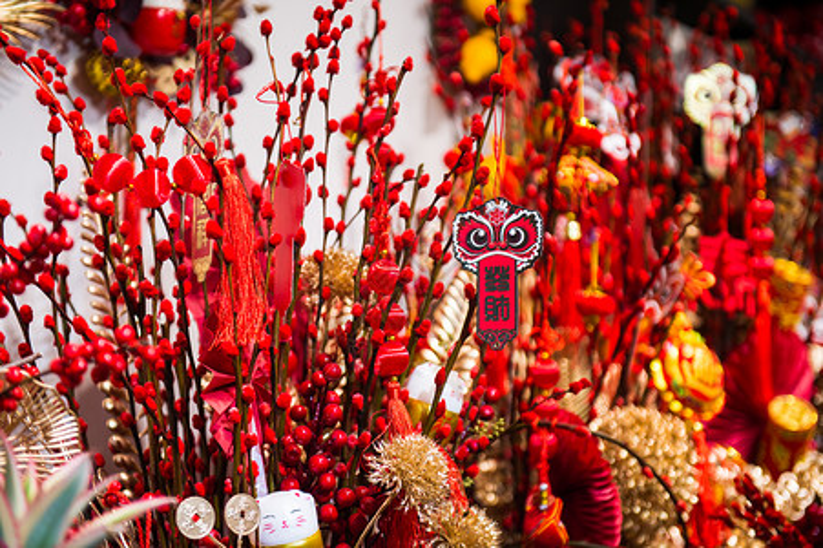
Please compute the straight-line distance between the red hanging decoration at 287,229 and the red hanging pendant at 497,262. Use a full sentence.
Answer:
The direct distance between the red hanging decoration at 287,229 and the red hanging pendant at 497,262 works out to 14cm.
the red hanging pendant at 497,262 how wide
Use a full sentence.
Answer:
From the image, the width of the red hanging pendant at 497,262 is estimated at 5cm.
Looking at the picture, what's the actual width of the gold foil ornament at 688,373? Use a full sentence.
Answer:
From the image, the width of the gold foil ornament at 688,373 is estimated at 6cm.
Ranking the gold foil ornament at 688,373 and the red hanging decoration at 287,229 by distance from the camera, which comes out farther? Use a full sentence.
Answer:
Ranking the gold foil ornament at 688,373 and the red hanging decoration at 287,229 by depth, the farther comes out as the gold foil ornament.
How long is the red hanging decoration at 287,229 at its longest point? Use a full sentence.
Answer:
The physical length of the red hanging decoration at 287,229 comes to roughly 10cm.
Estimate depth: the red tassel at 238,267. Use a full sentence.
Answer:
From where the picture was taken, the red tassel at 238,267 is about 79cm away.
